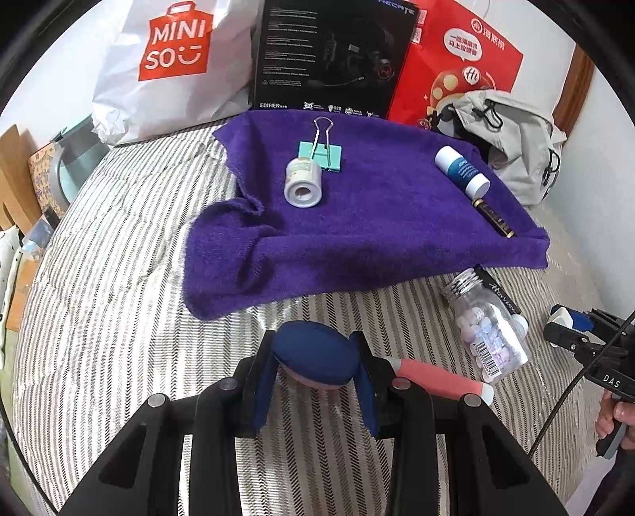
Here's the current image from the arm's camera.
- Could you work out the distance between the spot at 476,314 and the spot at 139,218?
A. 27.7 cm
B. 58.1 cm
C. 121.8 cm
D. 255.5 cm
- A
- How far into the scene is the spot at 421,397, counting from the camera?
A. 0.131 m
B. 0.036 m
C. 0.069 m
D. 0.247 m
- C
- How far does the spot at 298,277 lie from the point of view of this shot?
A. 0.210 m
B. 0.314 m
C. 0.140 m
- C
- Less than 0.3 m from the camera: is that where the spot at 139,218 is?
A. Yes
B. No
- A
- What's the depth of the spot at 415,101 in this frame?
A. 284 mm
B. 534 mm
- A
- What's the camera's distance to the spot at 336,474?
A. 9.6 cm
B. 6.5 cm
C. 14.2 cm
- A
